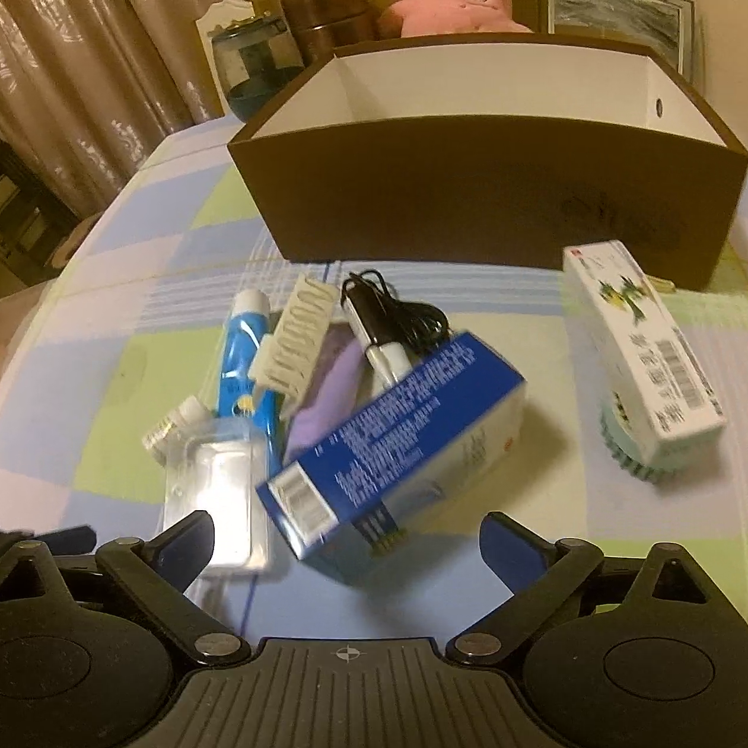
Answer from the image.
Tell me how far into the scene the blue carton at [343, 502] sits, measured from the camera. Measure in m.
0.168 m
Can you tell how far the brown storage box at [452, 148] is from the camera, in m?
0.219 m
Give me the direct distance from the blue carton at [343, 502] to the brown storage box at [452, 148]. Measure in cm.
20.2 cm
